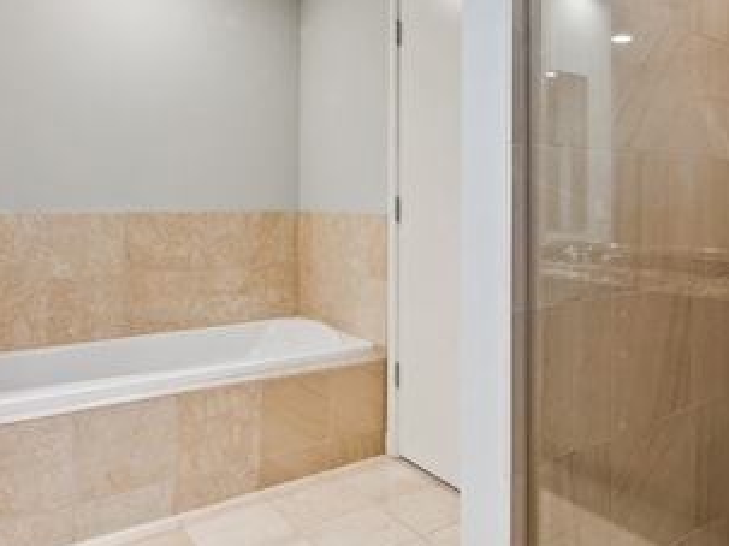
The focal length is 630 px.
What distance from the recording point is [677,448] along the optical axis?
148cm

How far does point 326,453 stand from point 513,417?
1716 millimetres

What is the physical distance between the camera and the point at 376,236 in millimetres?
3001

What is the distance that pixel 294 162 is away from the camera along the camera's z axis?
145 inches

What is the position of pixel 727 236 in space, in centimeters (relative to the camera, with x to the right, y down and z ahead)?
(97, -9, 152)

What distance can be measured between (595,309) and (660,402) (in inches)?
13.2

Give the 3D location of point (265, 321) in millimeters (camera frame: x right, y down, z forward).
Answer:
(-493, 237, 3620)

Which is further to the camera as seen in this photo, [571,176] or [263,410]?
[263,410]

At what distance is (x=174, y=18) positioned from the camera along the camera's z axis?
328 centimetres

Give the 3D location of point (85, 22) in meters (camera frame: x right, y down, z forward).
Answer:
(-1.27, -1.20, 3.11)

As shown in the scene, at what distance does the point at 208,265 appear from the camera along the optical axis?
11.5 feet

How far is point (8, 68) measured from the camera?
301cm

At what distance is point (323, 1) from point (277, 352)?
189cm

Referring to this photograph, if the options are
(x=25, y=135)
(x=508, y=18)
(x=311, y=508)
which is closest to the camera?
(x=508, y=18)

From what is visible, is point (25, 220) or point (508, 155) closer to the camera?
point (508, 155)

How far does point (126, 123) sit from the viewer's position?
3.26 meters

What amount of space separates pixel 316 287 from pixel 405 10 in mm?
1552

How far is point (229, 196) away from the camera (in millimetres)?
3533

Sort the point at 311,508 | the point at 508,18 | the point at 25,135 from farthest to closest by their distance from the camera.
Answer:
1. the point at 25,135
2. the point at 311,508
3. the point at 508,18

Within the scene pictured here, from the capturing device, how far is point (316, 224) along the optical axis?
3.53 meters

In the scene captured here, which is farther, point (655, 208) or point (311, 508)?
point (311, 508)

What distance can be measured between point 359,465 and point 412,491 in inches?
13.2

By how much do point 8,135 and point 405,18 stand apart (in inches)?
72.0
